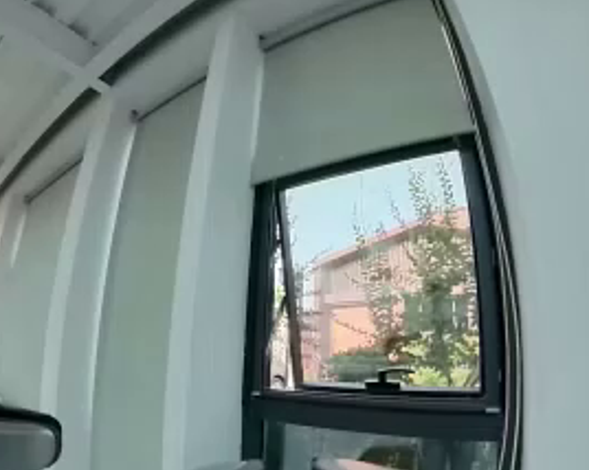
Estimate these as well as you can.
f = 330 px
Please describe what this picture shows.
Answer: The picture shows the interior of a room with pale walls and several drawn blinds, one of which is partly raised above a dark-framed window overlooking greenery and a building.
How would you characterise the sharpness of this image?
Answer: Rather soft and slightly blurred.
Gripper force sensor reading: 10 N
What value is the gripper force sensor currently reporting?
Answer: The gripper force sensor is reporting 10 N.
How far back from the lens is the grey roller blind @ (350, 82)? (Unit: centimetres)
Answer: 112
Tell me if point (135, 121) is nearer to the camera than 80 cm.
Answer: no
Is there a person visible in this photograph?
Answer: No, there is no person visible in the photograph.
